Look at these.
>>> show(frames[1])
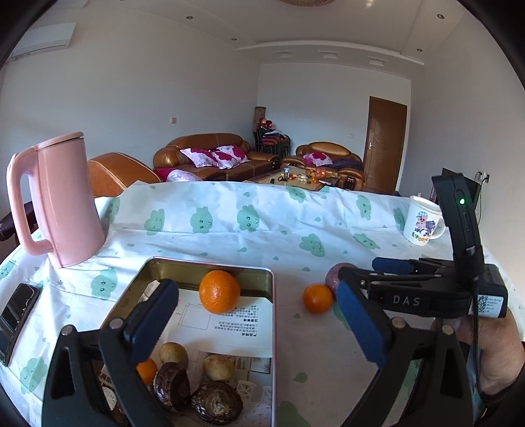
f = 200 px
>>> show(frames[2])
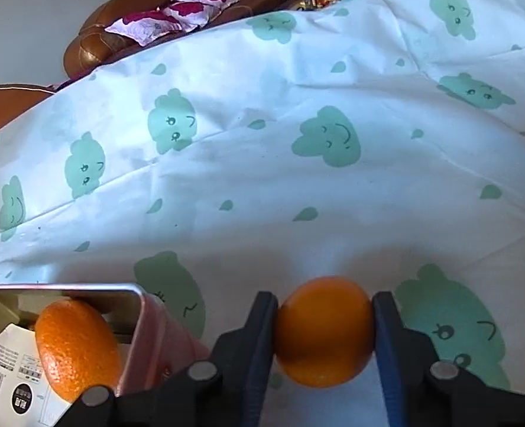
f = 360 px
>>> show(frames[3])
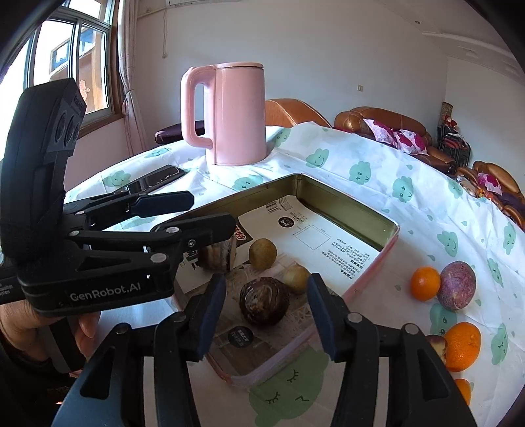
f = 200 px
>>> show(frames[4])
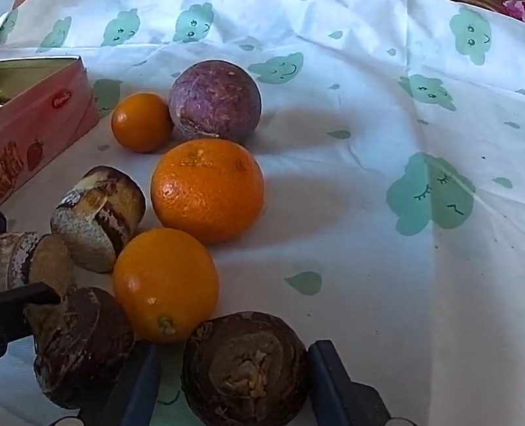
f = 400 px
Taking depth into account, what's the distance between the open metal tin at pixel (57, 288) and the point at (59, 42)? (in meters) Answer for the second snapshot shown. around 2.75 m
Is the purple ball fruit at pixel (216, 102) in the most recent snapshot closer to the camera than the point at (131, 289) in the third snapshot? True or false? false
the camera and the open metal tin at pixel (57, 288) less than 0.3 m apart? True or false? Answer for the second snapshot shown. true
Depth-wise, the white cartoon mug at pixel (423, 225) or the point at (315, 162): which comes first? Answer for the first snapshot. the white cartoon mug at pixel (423, 225)
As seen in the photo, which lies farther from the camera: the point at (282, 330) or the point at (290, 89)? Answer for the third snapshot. the point at (290, 89)
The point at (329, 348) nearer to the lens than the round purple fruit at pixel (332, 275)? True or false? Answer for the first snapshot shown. true
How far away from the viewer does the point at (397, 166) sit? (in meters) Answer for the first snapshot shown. around 3.46 m
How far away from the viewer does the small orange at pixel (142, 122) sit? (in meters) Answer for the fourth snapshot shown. around 0.21 m
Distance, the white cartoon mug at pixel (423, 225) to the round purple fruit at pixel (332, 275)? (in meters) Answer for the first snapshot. around 0.31 m
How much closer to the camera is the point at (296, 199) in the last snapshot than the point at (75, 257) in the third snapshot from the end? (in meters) 0.04 m
